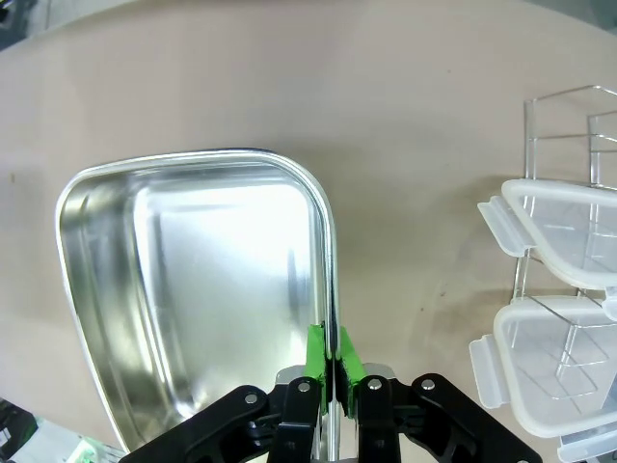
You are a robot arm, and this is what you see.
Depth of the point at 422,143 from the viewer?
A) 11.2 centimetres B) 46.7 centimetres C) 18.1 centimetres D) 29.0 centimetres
D
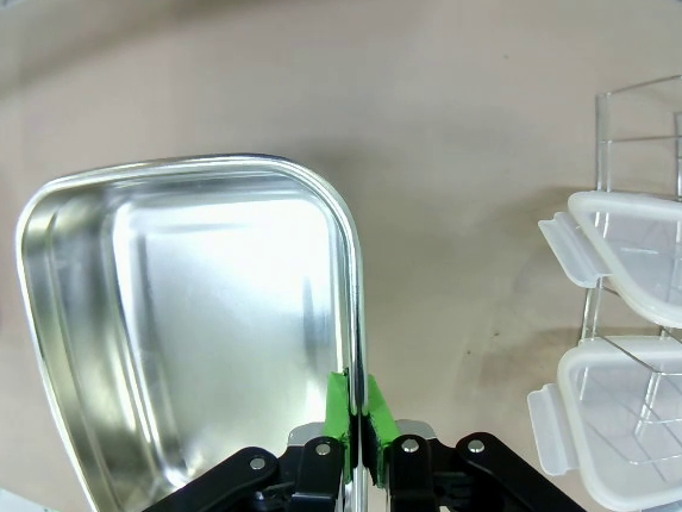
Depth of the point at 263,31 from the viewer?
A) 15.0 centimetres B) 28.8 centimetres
B
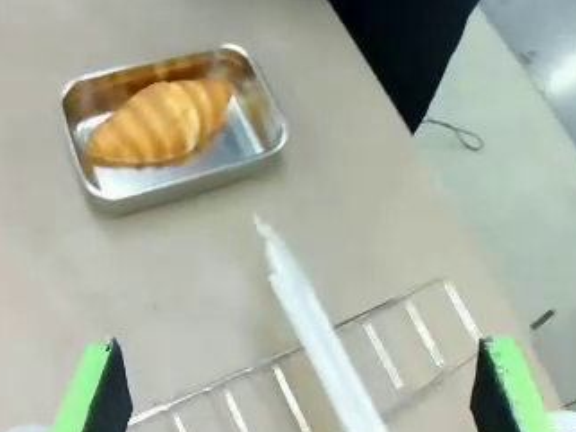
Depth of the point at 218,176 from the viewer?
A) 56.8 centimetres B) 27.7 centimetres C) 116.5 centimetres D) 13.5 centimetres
A
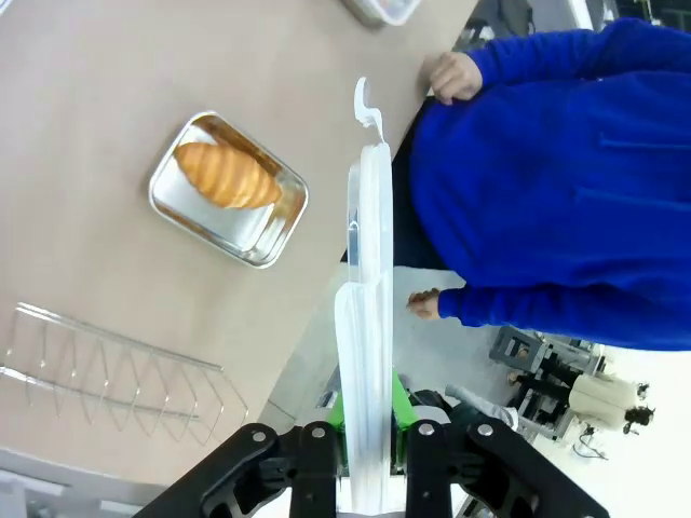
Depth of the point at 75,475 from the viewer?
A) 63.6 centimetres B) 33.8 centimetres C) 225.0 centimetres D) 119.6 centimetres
D
